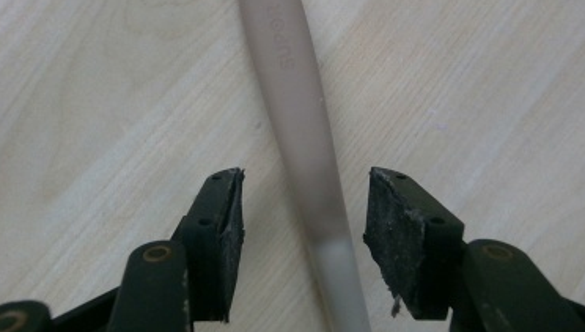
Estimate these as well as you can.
[request] I need the actual distance from the handle @ column 291, row 82 to point column 299, row 68, not the on-screen one. [centimetres] Return JSON.
[reply] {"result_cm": 0.5}
[request] Based on this photo, what's the distance between point column 461, row 59 and point column 431, row 166 in centimetres? Return JSON.
[reply] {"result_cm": 4.7}
[request] How far is the handle @ column 291, row 82 from me, looking through this camera in centimetres? Return JSON.
[reply] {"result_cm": 10.1}
[request] camera to point column 342, row 35 distance pls
[centimetres] Return JSON.
[reply] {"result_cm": 14.4}
[request] Determine whether point column 299, row 68 is positioned at a distance of less than 6 centimeters from the camera. Return JSON.
[reply] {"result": false}
